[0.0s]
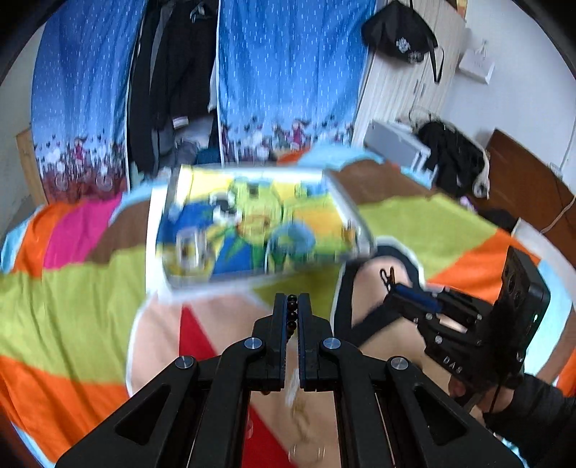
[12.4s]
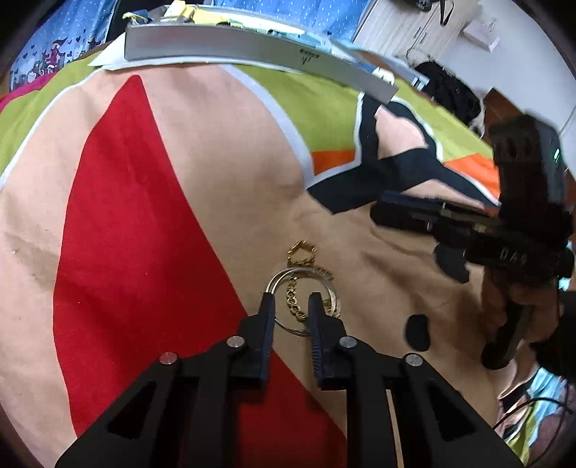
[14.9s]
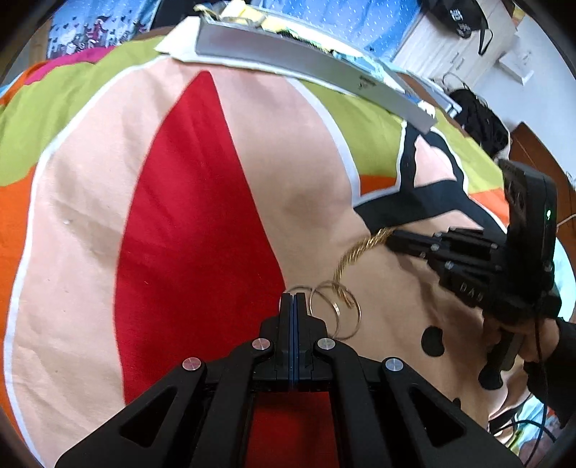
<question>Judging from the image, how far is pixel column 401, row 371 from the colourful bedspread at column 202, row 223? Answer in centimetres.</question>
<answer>12.6</answer>
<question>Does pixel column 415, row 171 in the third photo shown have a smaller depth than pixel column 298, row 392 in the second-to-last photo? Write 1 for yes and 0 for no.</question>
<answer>0</answer>
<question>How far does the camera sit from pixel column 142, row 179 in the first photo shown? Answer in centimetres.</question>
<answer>93.7</answer>
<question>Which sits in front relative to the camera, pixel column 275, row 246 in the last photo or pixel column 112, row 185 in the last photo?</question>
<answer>pixel column 112, row 185 in the last photo</answer>
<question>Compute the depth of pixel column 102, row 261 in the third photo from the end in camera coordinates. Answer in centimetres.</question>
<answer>29.9</answer>
